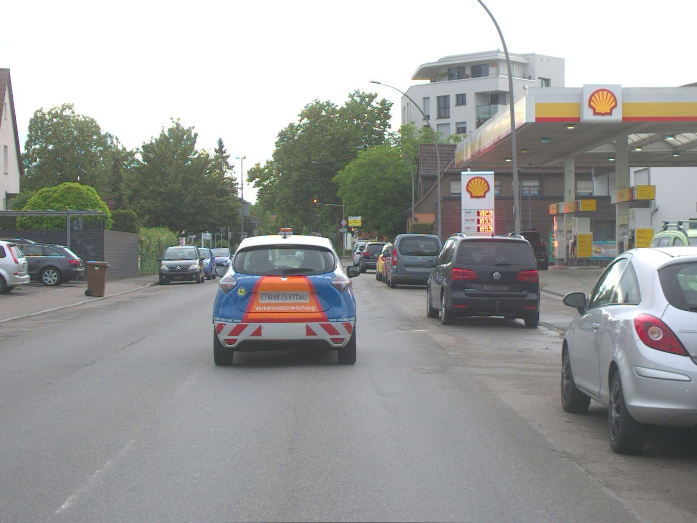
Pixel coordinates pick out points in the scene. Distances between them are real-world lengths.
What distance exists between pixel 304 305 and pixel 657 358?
291 inches

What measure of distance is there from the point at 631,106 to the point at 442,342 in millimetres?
26032

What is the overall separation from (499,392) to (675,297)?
462cm

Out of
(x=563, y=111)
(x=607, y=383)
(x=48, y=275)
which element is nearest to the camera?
(x=607, y=383)

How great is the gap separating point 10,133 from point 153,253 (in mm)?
12056

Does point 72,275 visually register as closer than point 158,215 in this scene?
Yes

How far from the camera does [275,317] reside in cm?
1682

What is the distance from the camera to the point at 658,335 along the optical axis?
33.2 ft

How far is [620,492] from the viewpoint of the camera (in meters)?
8.87

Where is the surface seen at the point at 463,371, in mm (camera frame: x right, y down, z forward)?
(1313, 1247, 17025)

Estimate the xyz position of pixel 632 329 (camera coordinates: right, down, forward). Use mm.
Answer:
(1975, 471, 10407)

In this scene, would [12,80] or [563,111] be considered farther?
[12,80]

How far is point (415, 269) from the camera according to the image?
47.8 meters

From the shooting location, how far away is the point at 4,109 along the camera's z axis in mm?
76942

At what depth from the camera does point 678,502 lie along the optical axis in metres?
8.65

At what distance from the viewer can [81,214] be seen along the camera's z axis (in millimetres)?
62750

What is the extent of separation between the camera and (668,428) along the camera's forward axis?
393 inches

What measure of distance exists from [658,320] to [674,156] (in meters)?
58.4

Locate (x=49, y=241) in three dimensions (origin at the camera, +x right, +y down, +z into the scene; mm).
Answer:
(-10173, -667, 50787)

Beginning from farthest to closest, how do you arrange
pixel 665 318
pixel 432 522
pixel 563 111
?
pixel 563 111
pixel 665 318
pixel 432 522

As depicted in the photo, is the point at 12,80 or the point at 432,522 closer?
the point at 432,522

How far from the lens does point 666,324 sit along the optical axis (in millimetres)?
10063

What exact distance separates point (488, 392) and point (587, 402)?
2.05m
